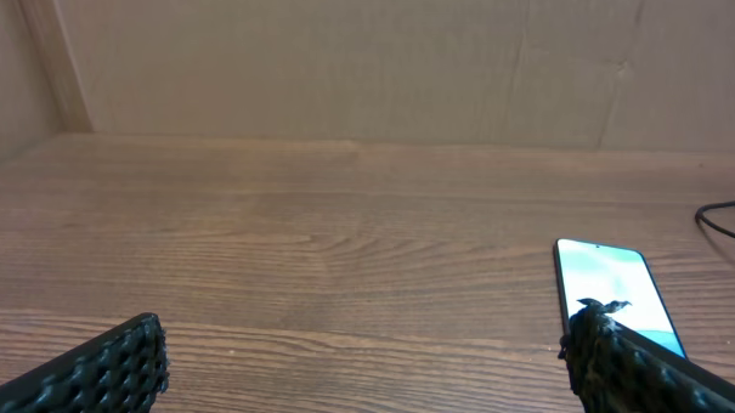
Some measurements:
| the phone at (604, 273) lateral position vs fingertips | 0.218 meters right |
| gripper advance to level with the phone at (604, 273) | 0.208 meters |
